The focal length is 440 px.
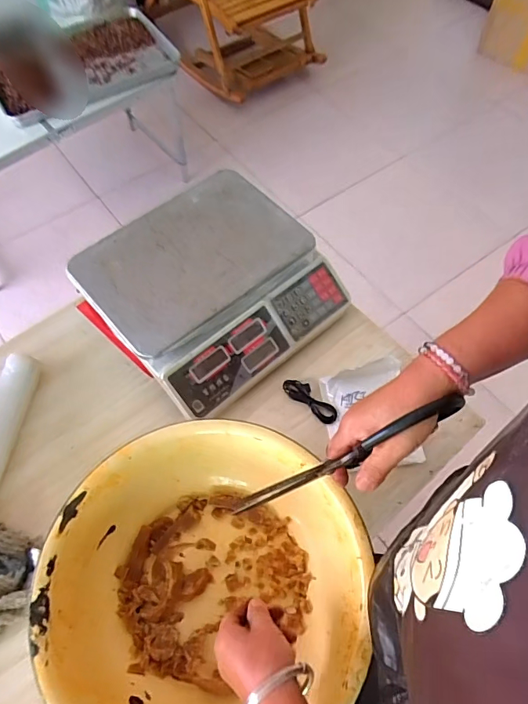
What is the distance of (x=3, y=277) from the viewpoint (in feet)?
5.41

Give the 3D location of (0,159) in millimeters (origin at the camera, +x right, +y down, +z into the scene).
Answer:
(-798, -577, 1378)

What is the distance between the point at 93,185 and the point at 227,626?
6.481 feet

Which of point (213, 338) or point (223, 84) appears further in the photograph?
point (223, 84)

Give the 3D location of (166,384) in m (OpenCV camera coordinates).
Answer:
(-0.135, 0.046, 0.609)

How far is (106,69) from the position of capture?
5.116ft

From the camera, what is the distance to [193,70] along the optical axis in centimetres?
224.3

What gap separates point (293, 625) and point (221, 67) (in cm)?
220.8

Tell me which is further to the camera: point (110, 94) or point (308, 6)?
point (308, 6)

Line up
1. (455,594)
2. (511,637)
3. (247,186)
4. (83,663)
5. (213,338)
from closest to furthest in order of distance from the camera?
(511,637)
(455,594)
(83,663)
(213,338)
(247,186)

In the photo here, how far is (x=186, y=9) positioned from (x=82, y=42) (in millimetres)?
953

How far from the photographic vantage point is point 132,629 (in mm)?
510

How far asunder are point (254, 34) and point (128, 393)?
6.937 ft

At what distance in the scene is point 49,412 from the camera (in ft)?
2.16

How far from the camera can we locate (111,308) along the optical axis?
0.63m

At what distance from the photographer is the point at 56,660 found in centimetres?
41.8

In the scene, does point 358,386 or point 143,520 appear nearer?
point 143,520

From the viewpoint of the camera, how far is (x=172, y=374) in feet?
2.00

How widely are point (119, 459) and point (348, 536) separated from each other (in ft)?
0.90

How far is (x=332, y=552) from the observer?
51.9 centimetres

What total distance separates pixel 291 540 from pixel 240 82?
217.3 centimetres

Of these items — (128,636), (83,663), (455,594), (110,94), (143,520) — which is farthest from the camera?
(110,94)

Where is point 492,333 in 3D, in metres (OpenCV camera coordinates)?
(0.188, -0.014, 0.369)
